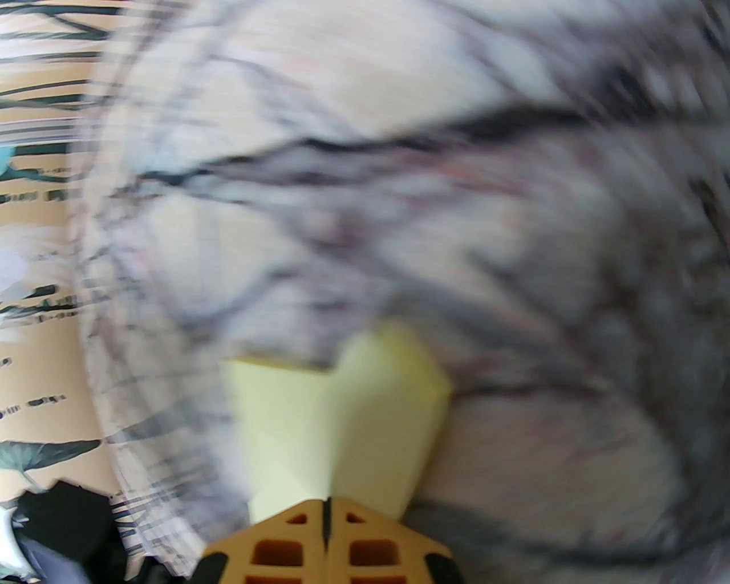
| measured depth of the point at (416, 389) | 7.3 cm |
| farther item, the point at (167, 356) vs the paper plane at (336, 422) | the point at (167, 356) |
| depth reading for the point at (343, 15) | 7.2 cm |
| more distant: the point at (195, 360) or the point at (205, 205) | the point at (195, 360) |
